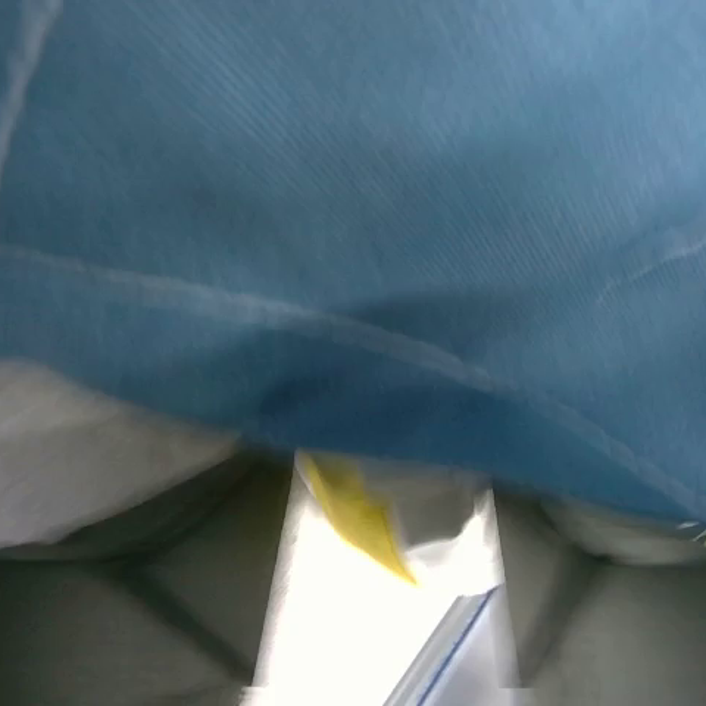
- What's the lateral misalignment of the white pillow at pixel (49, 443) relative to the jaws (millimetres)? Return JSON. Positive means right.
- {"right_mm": -59}
